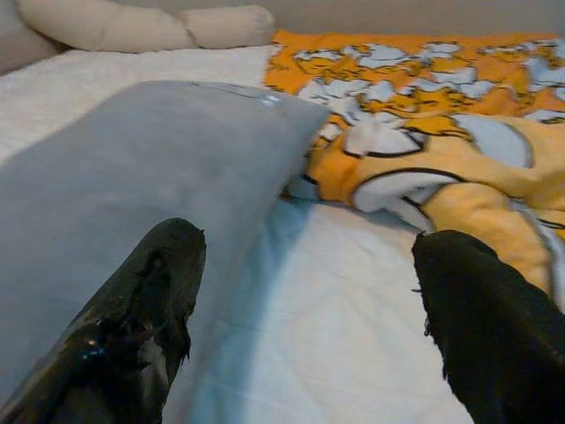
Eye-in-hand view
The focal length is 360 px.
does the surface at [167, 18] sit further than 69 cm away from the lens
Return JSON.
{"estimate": true}

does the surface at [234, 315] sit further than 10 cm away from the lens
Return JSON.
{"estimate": true}

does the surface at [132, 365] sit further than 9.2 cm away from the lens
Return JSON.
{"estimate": false}

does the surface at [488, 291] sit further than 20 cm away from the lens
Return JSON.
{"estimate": false}

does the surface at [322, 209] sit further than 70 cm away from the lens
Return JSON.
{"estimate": false}

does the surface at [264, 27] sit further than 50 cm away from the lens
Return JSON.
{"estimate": true}

